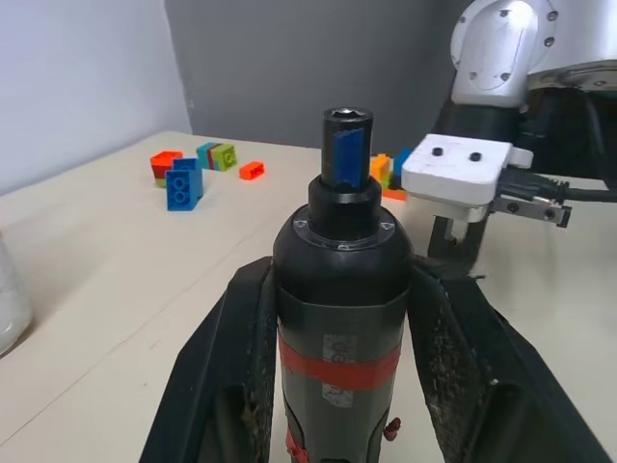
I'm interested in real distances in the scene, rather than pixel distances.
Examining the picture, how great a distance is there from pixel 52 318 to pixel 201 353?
0.294 metres

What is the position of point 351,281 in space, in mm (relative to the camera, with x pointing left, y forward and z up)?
(-9, 77, -10)

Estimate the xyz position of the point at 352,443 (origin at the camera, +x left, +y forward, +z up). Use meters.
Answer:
(-0.012, 0.102, -0.056)

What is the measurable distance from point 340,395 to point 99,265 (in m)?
0.332

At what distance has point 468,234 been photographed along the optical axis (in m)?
0.244

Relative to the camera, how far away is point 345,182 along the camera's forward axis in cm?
7.3

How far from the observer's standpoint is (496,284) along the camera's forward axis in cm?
29.9

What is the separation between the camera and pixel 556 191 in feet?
0.625

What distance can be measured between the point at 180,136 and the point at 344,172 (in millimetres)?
718

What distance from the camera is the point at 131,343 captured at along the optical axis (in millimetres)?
268

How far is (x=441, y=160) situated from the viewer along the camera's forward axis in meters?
0.199

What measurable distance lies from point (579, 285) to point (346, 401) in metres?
0.281

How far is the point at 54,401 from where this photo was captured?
230 millimetres

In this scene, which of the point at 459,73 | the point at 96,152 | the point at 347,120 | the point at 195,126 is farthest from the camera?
the point at 195,126

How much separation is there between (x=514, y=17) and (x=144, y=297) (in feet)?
1.047

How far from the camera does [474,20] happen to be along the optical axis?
0.761 ft

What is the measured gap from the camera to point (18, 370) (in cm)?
25.2

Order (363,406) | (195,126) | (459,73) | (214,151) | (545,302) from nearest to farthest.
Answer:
(363,406) < (459,73) < (545,302) < (214,151) < (195,126)

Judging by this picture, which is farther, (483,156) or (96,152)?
(96,152)

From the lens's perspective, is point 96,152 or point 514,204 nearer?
point 514,204

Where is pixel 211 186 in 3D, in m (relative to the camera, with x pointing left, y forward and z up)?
(0.124, 0.505, 0.058)

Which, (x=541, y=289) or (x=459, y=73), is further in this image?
(x=541, y=289)

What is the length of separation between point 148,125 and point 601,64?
0.731 m
